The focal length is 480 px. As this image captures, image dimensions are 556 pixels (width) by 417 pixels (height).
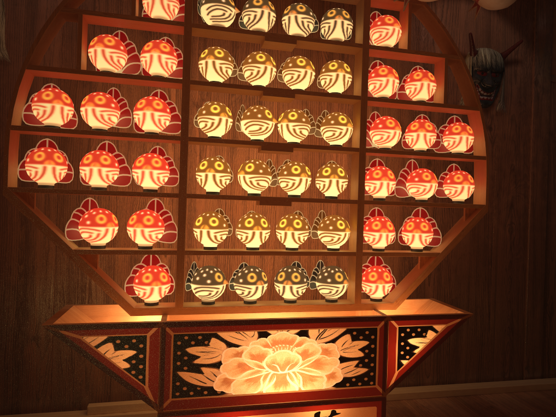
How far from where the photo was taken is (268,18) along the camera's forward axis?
1.95 meters

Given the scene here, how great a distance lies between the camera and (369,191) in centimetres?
208

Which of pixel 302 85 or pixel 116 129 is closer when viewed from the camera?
pixel 302 85

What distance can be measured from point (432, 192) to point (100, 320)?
4.93ft

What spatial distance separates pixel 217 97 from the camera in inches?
99.9

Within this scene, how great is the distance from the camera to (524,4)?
9.40ft

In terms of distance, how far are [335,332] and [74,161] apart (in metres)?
1.50

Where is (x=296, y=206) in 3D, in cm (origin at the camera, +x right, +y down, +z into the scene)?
(10, -1, 262)

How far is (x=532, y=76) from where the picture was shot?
288cm

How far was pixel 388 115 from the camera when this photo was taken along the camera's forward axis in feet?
8.89

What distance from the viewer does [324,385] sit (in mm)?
1874

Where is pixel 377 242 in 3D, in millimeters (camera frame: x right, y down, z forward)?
(427, 145, 2049)

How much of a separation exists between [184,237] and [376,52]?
1127 millimetres

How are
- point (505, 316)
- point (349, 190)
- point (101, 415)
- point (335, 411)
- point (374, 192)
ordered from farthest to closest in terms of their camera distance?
point (505, 316)
point (349, 190)
point (101, 415)
point (374, 192)
point (335, 411)

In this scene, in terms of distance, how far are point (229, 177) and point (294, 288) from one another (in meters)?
0.52

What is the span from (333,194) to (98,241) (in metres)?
0.94

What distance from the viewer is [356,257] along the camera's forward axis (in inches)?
79.7

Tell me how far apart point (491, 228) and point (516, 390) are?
96 centimetres

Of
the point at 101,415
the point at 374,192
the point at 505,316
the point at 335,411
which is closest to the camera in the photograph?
the point at 335,411

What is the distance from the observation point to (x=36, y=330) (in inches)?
94.3

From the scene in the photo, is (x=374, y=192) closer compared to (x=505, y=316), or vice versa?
(x=374, y=192)

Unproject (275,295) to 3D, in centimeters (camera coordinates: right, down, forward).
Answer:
(-1, 47, 260)

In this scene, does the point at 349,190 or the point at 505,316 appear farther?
the point at 505,316
